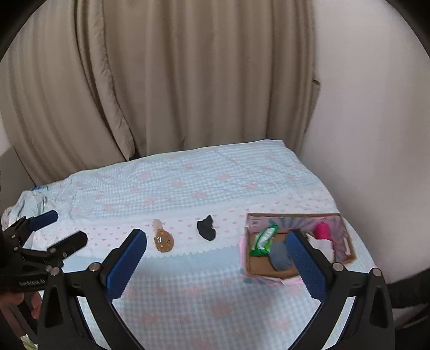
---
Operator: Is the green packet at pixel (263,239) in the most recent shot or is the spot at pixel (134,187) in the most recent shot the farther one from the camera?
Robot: The spot at pixel (134,187) in the most recent shot.
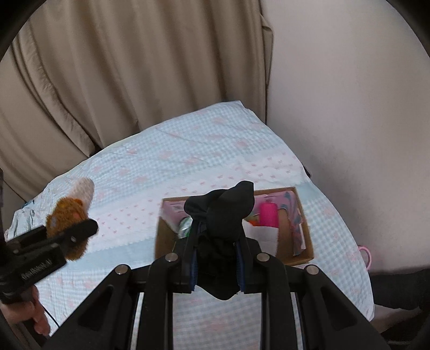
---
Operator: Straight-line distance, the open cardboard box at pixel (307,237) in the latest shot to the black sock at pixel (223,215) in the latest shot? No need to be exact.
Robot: ~10 inches.
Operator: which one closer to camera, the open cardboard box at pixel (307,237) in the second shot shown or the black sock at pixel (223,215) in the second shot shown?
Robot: The black sock.
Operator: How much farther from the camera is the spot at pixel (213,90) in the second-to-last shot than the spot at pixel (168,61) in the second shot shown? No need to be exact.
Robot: 7 inches.
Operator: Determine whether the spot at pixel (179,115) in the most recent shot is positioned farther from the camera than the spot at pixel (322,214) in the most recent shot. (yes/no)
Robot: Yes.
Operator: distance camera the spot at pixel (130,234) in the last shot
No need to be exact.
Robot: ~17 inches.
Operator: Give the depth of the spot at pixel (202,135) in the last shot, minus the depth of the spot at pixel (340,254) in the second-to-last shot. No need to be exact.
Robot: 11 inches.
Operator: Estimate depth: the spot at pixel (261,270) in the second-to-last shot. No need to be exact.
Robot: ~16 inches.
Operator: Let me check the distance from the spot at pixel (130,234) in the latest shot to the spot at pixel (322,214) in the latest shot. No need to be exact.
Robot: ~22 inches.
